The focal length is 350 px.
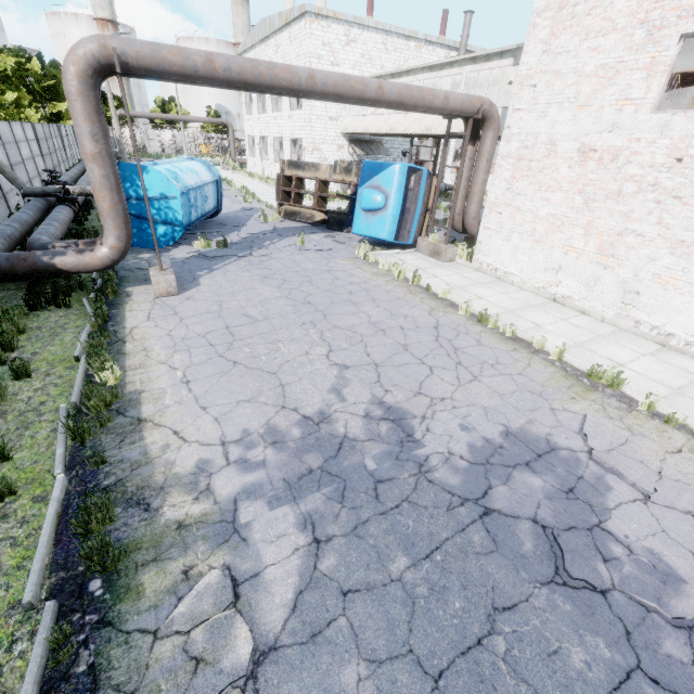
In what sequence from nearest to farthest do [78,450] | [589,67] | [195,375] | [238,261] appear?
[78,450] → [195,375] → [589,67] → [238,261]

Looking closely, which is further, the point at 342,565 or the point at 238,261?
the point at 238,261

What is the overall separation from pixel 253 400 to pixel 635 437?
625 cm

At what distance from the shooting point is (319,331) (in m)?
8.09

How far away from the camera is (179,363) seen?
6633mm

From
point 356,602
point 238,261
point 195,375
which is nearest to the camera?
point 356,602

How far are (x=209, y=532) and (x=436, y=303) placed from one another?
809 centimetres

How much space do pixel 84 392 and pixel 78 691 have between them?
3735mm

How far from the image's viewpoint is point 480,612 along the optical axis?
3.35 meters

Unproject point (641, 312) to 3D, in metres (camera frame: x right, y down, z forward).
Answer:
(7.55, -0.88, 8.90)

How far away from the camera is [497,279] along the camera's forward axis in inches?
480

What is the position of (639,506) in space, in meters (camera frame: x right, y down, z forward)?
(3.77, 2.06, 4.48)

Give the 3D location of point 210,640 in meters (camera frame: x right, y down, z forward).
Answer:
(-1.18, 2.54, 3.00)

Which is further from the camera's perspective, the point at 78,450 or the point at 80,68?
the point at 80,68

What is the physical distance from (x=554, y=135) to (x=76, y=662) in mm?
13767

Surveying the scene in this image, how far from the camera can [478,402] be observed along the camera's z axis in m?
6.14

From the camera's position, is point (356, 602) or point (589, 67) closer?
point (356, 602)

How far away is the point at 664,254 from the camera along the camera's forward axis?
8273mm

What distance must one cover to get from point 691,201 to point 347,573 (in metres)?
10.3

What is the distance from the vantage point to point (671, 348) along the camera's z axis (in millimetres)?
8312

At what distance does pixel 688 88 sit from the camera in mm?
13609

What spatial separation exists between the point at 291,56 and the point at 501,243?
81.9 feet

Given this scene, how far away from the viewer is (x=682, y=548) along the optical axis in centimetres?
403
